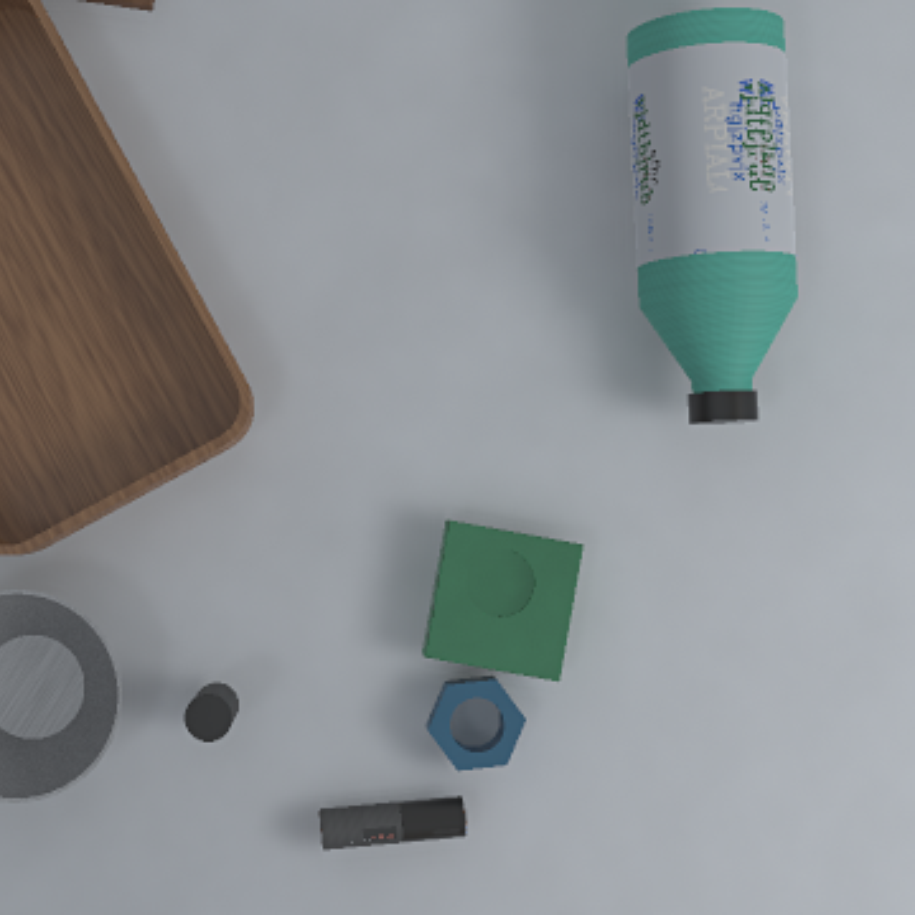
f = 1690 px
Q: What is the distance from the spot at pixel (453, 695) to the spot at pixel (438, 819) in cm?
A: 6
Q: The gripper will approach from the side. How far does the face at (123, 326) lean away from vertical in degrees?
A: 90
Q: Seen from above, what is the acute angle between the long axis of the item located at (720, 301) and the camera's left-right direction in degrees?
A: 88
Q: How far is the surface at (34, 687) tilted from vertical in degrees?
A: 90
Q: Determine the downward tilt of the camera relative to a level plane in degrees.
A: 85
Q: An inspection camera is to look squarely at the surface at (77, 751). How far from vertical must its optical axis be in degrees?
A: 63
